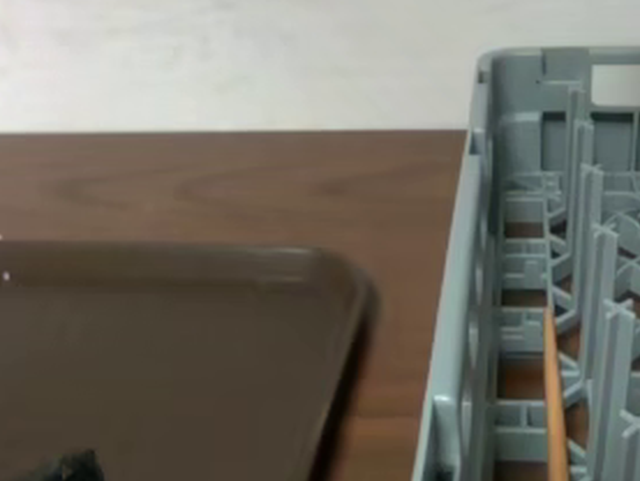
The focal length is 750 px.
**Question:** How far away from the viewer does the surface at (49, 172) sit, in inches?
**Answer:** about 24.7 inches

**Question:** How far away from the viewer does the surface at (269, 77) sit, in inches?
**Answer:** about 24.6 inches

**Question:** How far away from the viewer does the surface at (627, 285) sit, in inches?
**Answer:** about 14.8 inches

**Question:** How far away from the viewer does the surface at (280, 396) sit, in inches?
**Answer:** about 14.3 inches

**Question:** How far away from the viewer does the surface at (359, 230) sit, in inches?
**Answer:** about 19.4 inches

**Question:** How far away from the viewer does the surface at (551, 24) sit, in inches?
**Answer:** about 21.6 inches

